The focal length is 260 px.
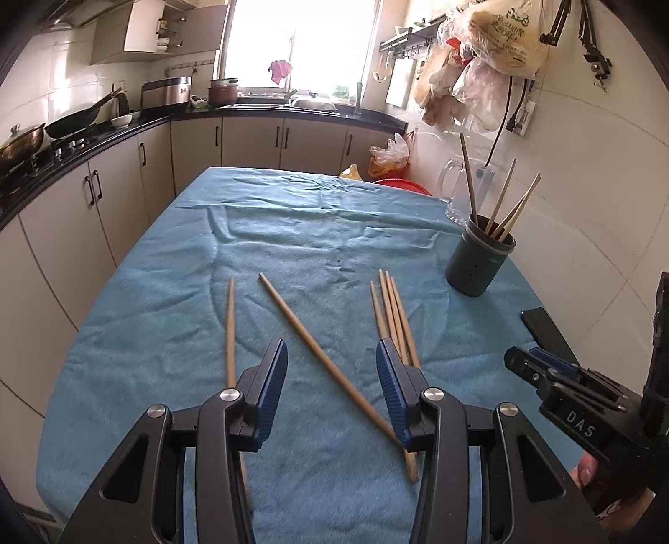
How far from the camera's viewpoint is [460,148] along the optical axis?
2.667 feet

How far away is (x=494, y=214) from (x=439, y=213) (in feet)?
0.837

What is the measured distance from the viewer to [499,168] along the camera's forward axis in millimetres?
625

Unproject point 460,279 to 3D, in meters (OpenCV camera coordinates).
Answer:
(0.187, 0.001, 0.345)

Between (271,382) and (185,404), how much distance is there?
142 mm

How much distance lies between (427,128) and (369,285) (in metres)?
1.123

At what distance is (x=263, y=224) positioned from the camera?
38.7 centimetres

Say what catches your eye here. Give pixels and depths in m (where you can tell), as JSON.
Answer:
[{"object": "black phone", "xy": [548, 335], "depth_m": 0.299}, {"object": "clear glass mug", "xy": [464, 193]}, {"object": "dark grey cup", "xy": [479, 260], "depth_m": 0.312}]

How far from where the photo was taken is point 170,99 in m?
1.008

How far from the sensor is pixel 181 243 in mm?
316

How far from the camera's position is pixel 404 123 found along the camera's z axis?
131.5 centimetres

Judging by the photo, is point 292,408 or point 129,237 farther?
point 129,237

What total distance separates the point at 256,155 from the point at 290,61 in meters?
0.922

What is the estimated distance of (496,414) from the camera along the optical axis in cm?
6.3

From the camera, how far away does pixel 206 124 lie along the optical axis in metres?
1.181

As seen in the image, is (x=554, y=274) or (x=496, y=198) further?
(x=496, y=198)

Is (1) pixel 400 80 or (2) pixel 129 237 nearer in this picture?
(2) pixel 129 237

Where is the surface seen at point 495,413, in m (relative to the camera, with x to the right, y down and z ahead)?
(0.055, 0.045, 0.065)
